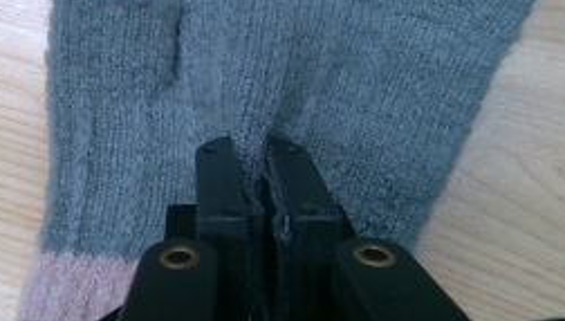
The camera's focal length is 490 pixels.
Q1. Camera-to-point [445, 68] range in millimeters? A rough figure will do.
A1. 103

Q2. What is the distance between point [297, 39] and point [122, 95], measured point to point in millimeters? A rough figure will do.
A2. 38

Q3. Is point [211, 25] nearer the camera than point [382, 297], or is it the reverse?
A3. point [382, 297]

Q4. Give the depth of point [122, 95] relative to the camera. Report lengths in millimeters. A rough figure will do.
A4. 99

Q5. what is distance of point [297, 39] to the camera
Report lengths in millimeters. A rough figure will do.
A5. 98

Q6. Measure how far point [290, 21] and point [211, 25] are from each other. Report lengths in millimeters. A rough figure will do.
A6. 16

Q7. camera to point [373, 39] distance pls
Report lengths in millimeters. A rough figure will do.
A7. 101

